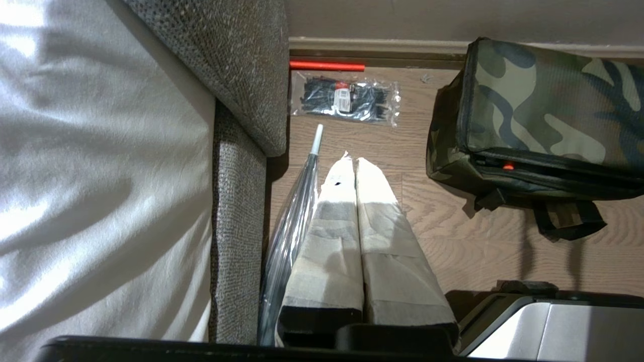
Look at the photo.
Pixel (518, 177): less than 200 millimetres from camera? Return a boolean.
false
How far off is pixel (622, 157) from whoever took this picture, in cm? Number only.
48.5
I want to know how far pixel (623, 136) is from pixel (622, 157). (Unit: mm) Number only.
33
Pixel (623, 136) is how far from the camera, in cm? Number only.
48.7
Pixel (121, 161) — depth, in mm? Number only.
188
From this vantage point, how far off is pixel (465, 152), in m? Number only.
0.518
